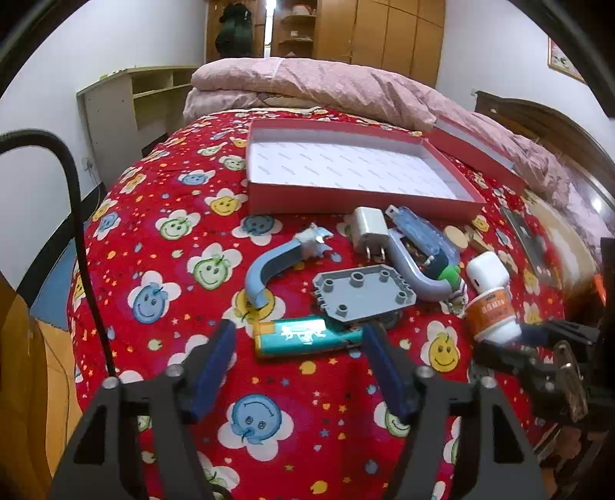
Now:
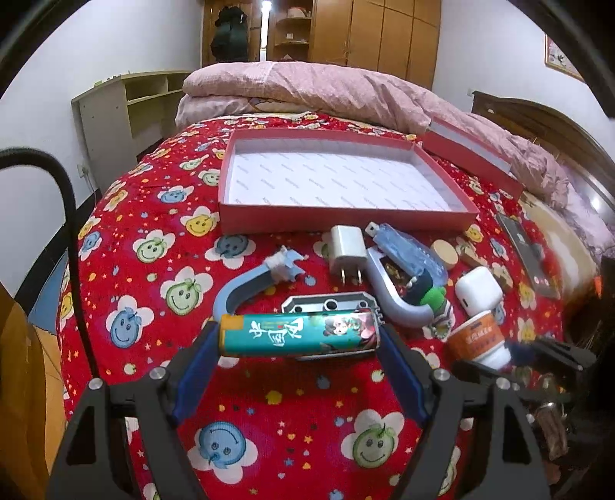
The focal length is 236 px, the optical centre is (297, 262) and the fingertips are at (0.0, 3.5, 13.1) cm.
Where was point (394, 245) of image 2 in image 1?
[412, 227]
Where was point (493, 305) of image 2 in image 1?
[502, 284]
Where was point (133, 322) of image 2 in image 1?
[158, 296]
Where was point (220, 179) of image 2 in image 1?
[247, 161]
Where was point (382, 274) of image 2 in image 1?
[403, 252]
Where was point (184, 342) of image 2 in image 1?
[215, 316]
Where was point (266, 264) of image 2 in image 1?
[298, 239]
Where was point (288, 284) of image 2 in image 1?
[316, 260]
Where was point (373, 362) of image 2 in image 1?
[401, 331]
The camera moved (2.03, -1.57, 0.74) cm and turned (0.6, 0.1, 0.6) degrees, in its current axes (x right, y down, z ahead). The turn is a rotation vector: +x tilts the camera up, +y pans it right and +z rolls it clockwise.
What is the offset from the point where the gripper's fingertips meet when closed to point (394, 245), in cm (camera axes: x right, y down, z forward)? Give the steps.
In image 1: (412, 227)
Lens distortion: too large to triangulate
Estimated depth ≈ 17.3 cm
Right of the camera ≈ 7.6 cm
Down from the camera ≈ -1.3 cm
Offset = (right, down, depth) - fingertips = (7.6, -1.3, 17.3) - (0.0, 3.5, 13.1) = (7.6, -4.8, 4.2) cm
Between the fingers? no
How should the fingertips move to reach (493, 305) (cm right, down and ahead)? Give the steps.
In image 1: (502, 284)
Lens distortion: too large to triangulate
Estimated depth ≈ 15.2 cm
Right of the camera ≈ 17.3 cm
Down from the camera ≈ 3.7 cm
Offset = (right, down, depth) - fingertips = (17.3, 3.7, 15.2) - (0.0, 3.5, 13.1) = (17.3, 0.2, 2.1) cm
Between the fingers? no
